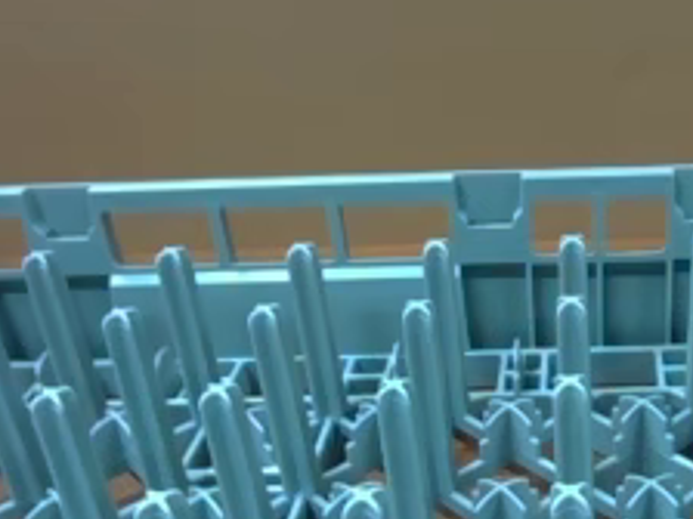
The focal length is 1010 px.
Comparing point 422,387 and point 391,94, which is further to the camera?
point 391,94

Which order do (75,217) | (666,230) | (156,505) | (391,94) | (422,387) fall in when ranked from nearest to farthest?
(156,505), (422,387), (666,230), (75,217), (391,94)

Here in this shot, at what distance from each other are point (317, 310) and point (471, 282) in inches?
3.00

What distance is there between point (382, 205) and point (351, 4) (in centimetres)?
18.2

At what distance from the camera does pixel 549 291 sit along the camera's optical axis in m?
0.44

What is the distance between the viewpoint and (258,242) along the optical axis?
1.713ft

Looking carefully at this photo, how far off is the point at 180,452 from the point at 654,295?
0.686ft

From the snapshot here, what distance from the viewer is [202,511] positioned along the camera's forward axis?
375 mm

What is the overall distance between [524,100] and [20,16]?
0.28 m

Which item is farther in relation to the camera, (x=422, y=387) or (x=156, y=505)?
(x=422, y=387)

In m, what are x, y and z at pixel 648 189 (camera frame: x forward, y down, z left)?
(0.417, -0.031, -0.128)

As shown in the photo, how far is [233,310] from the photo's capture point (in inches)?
18.73

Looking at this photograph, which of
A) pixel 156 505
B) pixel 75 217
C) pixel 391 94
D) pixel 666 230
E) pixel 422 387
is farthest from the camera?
pixel 391 94

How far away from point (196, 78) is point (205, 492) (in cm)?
30.6

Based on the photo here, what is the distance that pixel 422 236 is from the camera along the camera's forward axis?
18.40 inches

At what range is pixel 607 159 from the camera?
23.13 inches

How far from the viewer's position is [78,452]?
32.9cm

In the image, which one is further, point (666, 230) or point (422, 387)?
point (666, 230)

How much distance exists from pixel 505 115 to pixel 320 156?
0.11 metres

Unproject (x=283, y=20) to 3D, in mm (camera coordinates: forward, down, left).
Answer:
(596, -132, 31)

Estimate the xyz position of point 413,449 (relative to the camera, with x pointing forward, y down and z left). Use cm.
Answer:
(30.1, 5.7, -2.0)

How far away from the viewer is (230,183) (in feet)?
1.51

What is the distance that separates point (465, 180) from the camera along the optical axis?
436mm
